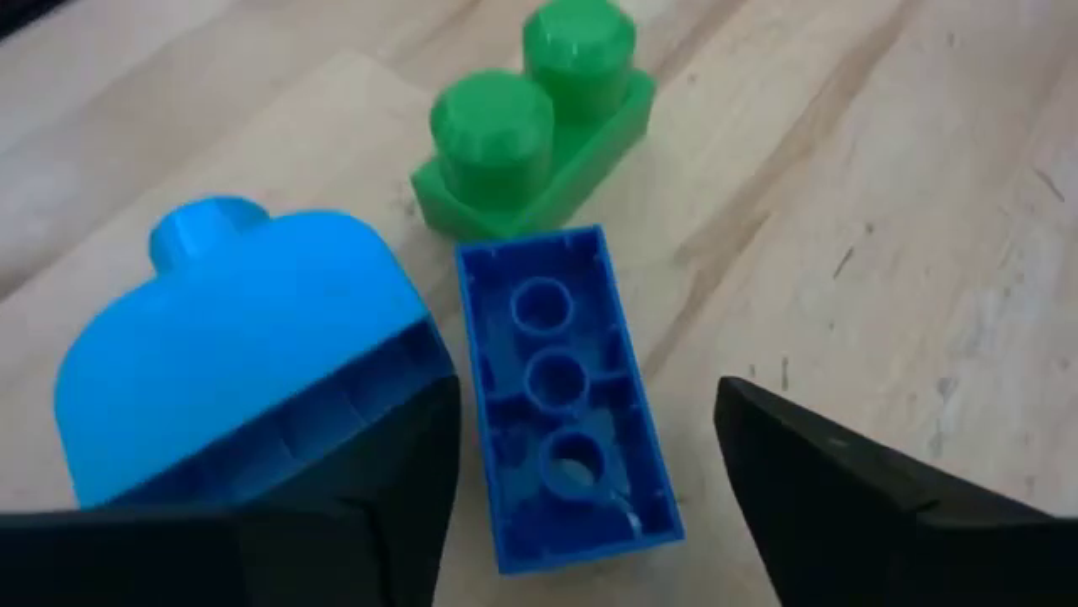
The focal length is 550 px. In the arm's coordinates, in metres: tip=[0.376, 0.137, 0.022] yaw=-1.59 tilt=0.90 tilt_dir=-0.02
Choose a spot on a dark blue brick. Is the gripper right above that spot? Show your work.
Dark blue brick: pixel (565, 397)
Where the gripper would land: (594, 400)
Error right in the picture: about -0.006 m
Error up in the picture: about -0.002 m
Picture right, in the arm's axes = (cos(yaw), sin(yaw)) = (cos(-1.59), sin(-1.59)) = (-0.019, -1.000)
Picture up, in the arm's axes = (-sin(yaw), cos(yaw)) = (1.000, -0.019)
Move = error right * picture right + error up * picture up = -0.006 * (-0.019, -1.000) + (-0.002) * (1.000, -0.019) = (-0.002, 0.006) m
Target = tip + move = (0.376, 0.137) + (-0.002, 0.006) = (0.374, 0.143) m
Distance to move = sqrt((-0.002)^2 + 0.006^2) = 0.006 m
Lined up (within 0.02 m)? 0.006 < 0.02, so yes
